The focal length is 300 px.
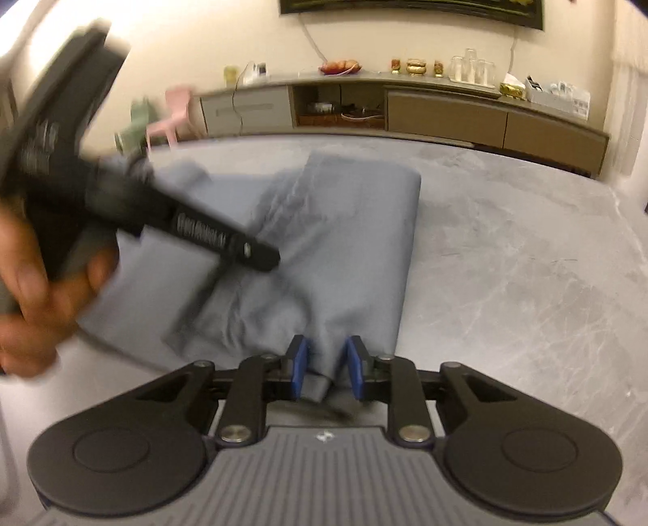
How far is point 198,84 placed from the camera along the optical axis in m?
1.776

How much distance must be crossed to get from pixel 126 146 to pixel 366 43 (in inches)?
80.32

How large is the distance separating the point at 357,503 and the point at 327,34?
204.1cm

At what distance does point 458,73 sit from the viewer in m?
1.215

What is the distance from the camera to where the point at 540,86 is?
43.96 inches

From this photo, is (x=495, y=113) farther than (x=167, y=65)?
No

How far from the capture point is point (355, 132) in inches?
56.89

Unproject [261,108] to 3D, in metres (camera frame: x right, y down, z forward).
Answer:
(-0.326, -0.996, 1.509)

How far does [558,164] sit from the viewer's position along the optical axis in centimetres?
116.2

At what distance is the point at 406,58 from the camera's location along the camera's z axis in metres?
1.384

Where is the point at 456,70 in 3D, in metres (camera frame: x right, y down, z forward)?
(0.723, -1.138, 1.215)

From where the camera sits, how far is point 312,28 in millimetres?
1373

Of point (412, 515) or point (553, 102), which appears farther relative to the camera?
point (553, 102)

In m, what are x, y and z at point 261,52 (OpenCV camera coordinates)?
(-0.371, -1.500, 1.547)

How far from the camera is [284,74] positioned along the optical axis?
1.632m

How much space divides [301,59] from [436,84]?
89.3cm

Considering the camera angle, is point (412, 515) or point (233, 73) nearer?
point (412, 515)

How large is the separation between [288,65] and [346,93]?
44.3cm

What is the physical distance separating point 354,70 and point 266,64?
23.80 inches

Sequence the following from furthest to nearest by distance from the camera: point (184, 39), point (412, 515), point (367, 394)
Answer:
point (184, 39) → point (367, 394) → point (412, 515)

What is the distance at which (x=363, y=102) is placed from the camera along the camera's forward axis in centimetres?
156.7

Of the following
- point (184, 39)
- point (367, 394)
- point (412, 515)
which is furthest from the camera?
point (184, 39)

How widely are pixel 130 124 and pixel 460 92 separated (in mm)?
2605
